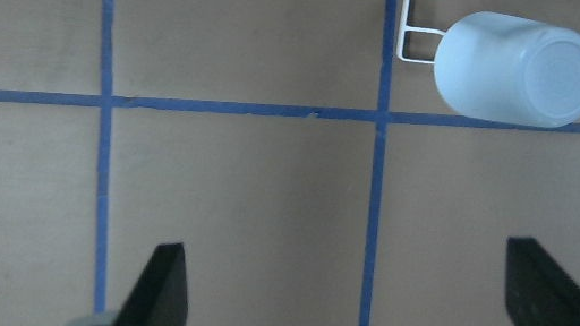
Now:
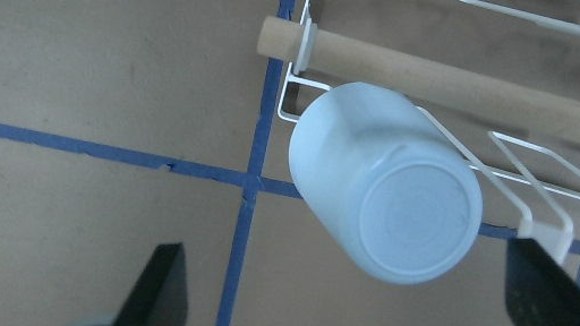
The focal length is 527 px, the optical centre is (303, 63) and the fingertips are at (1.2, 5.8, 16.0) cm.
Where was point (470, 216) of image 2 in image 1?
out of view
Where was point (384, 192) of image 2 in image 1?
[537, 64]
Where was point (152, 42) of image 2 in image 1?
[292, 17]
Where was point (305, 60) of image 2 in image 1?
out of view
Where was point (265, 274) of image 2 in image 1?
[401, 190]
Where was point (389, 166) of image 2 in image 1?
[538, 45]
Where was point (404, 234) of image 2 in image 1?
[553, 91]
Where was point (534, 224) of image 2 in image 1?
out of view
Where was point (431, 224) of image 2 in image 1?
[569, 82]
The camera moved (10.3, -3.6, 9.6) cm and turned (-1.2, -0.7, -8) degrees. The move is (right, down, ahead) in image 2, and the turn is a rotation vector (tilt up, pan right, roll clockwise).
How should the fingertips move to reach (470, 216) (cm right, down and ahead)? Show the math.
Match in image 1: out of view, so can't triangulate
Depth ~ 20.4 cm
Right of the camera = (x - centre x) * depth / focal length = (470 - 303) * 20.4 / 527 = 6.5 cm
Down from the camera = (y - centre y) * depth / focal length = (216 - 63) * 20.4 / 527 = 5.9 cm
From the fingertips = (right, down, depth) - fingertips = (6.5, 5.9, 20.4) - (1.2, 5.8, 16.0) = (5.3, 0.1, 4.4) cm
Between the fingers? no
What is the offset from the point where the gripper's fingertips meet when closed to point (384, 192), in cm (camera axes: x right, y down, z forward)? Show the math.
Match in image 1: (537, 64)
Lens distortion: small
With the camera's turn undone = (537, 64) rotated by (1.2, 0.7, 8) degrees = (543, 86)
Parallax in x = 543 - 384 = 159 px
Pixels from centre = 543 - 303 = 240 px
Depth = (focal length * move right - pixels from centre * move ahead) / parallax = (527 * 10.3 - 240 * 9.6) / 159 = (5428.1 - 2304) / 159 = 3124.1 / 159 = 19.6 cm
Right of the camera = (x - centre x) * depth / focal length = (384 - 303) * 19.6 / 527 = 3.0 cm
Down from the camera = (y - centre y) * depth / focal length = (192 - 63) * 19.6 / 527 = 4.8 cm
From the fingertips = (right, down, depth) - fingertips = (3.0, 4.8, 19.6) - (1.2, 5.8, 16.0) = (1.8, -1.0, 3.6) cm
Between the fingers? no
